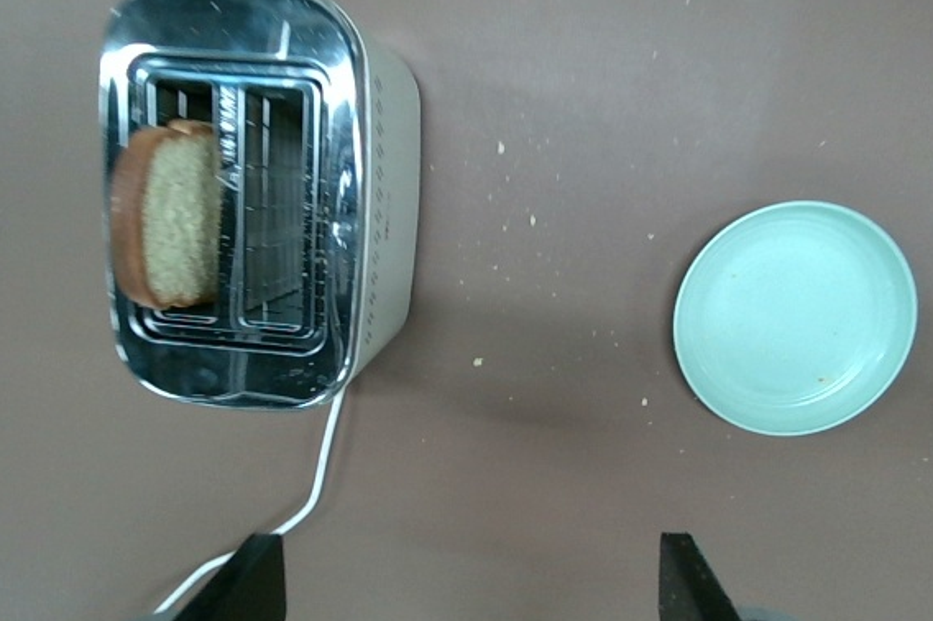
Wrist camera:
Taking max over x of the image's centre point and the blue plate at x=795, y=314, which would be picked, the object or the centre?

The object.

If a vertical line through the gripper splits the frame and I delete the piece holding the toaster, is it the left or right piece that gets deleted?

Left.

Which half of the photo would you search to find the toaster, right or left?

Left.

